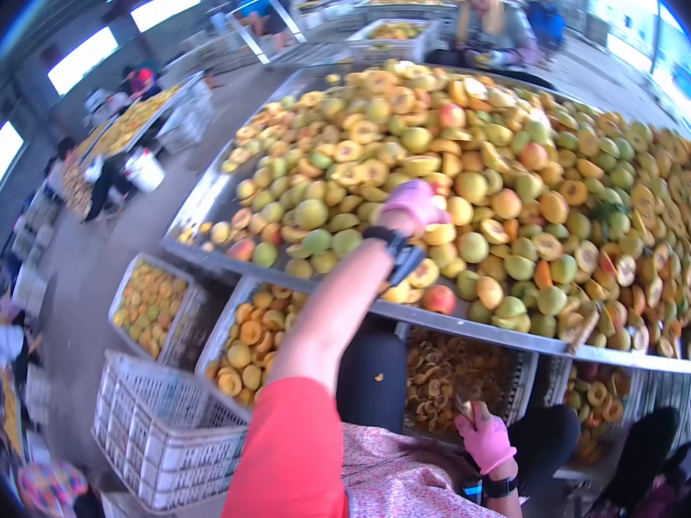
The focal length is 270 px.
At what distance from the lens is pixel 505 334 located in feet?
1.252

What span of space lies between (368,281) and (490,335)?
242 millimetres

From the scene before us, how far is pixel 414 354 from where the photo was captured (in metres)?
0.692

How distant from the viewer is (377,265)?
33.8 cm

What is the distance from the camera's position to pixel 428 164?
1.648 ft

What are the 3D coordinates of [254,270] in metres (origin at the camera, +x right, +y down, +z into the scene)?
(-0.194, 0.023, 0.547)

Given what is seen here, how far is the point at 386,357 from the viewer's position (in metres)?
0.422

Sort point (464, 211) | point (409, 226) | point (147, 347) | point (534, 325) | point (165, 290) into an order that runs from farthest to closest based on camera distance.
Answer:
point (165, 290), point (147, 347), point (464, 211), point (534, 325), point (409, 226)

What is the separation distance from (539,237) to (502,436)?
1.247 feet

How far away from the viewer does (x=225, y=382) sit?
2.073 ft

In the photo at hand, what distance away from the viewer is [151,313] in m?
0.798

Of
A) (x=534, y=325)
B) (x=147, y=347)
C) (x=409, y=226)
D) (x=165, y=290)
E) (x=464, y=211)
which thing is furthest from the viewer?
(x=165, y=290)

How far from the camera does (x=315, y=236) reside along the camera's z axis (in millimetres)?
531

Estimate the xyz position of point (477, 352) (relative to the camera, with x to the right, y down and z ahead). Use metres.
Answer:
(0.382, 0.271, 0.670)

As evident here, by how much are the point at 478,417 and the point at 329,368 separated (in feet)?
0.986

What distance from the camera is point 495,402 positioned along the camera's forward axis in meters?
0.564

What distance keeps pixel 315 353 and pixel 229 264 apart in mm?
390

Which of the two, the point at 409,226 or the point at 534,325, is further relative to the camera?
the point at 534,325

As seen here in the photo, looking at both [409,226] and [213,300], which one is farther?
[213,300]

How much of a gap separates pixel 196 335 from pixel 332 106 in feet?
2.910

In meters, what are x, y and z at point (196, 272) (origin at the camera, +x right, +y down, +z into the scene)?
(-0.683, 0.056, 1.087)

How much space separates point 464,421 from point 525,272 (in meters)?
0.292
